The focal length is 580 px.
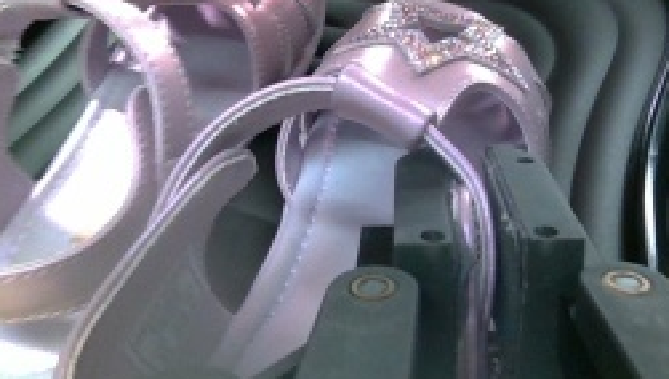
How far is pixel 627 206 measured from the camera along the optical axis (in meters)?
0.171

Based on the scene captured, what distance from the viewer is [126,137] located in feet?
0.645

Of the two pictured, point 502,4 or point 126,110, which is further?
point 502,4

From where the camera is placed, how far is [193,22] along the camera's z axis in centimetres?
21.0

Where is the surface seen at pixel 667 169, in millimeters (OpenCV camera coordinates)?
(108, -6, 176)

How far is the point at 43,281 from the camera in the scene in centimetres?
10.6

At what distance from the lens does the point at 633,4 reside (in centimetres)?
22.1

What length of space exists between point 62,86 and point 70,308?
6.21 inches

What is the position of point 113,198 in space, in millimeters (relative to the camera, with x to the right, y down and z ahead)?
(-66, 2, 185)

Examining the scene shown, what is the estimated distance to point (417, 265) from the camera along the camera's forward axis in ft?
0.257

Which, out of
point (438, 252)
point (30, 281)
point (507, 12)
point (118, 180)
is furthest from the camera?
point (507, 12)

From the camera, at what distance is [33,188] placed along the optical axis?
0.189m

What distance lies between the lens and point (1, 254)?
0.584 feet

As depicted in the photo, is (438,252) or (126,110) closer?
(438,252)

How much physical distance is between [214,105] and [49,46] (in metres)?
0.096

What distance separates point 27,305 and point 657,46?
0.216 m

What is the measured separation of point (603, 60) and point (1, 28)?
19.7 centimetres

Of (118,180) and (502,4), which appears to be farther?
(502,4)

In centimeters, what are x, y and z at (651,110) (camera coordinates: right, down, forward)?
(11.0, -2.7, 18.8)

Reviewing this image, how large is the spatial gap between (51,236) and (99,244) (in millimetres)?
79

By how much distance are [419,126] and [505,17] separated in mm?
153

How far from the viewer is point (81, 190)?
188 mm

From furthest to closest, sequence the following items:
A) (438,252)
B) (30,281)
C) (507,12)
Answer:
(507,12) > (30,281) > (438,252)
